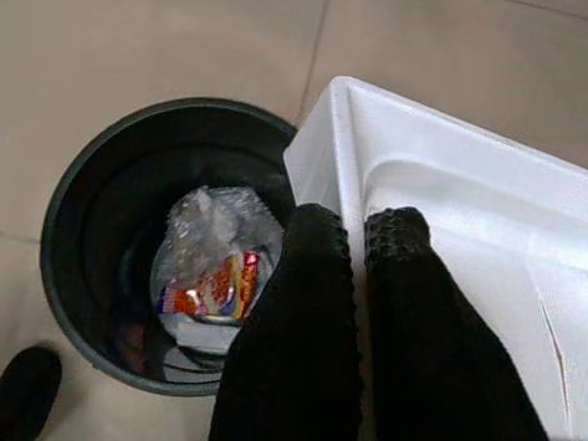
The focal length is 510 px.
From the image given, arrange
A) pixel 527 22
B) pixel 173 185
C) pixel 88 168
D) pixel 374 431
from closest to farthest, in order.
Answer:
1. pixel 374 431
2. pixel 88 168
3. pixel 173 185
4. pixel 527 22

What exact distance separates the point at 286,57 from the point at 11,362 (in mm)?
510

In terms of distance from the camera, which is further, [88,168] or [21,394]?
[21,394]

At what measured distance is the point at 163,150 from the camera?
495 mm

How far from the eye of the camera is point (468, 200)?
15.4 centimetres

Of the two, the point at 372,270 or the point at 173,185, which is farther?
the point at 173,185

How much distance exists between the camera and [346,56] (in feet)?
2.335

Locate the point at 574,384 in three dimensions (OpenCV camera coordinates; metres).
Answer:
(0.089, 0.052, 0.157)

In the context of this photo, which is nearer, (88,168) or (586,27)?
(88,168)

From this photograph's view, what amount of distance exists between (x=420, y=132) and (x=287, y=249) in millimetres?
69

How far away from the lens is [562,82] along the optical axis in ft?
2.467

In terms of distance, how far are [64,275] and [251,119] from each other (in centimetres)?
20.1

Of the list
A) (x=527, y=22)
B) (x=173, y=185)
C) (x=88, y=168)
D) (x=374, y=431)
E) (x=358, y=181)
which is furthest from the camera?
(x=527, y=22)

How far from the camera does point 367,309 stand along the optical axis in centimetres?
8.0

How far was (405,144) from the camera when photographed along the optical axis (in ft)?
0.446

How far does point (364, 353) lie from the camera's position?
0.258 ft

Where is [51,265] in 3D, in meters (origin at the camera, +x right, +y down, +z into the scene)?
(-0.191, 0.035, 0.407)

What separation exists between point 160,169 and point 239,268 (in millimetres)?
150

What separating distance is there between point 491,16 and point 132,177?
1.993 ft

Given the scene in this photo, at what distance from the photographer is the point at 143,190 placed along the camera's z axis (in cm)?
53.2

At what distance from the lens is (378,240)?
84 millimetres

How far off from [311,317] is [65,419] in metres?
0.617

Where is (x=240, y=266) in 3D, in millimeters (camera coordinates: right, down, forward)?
(-62, 53, 594)
